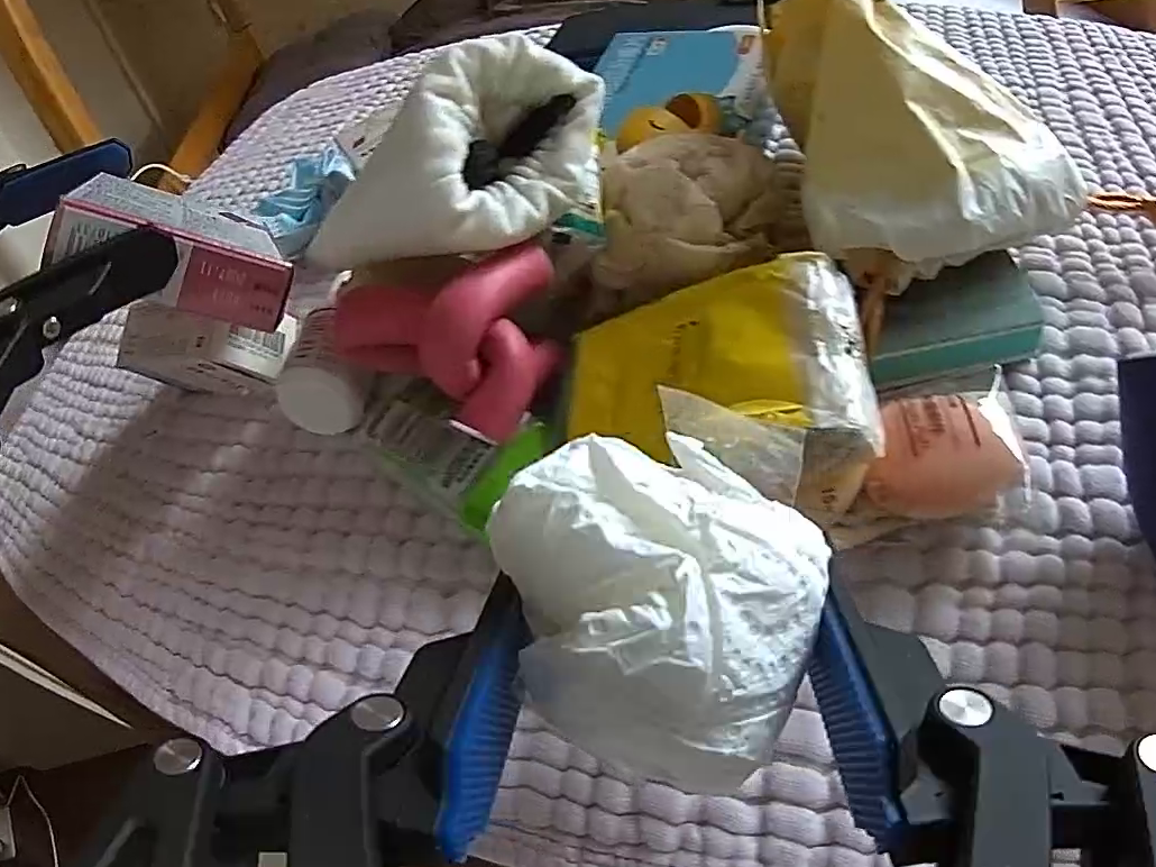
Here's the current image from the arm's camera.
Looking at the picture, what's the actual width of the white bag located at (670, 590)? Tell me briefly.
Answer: Just about 4.9 cm.
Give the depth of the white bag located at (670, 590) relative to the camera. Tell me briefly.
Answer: Depth: 9.0 cm.
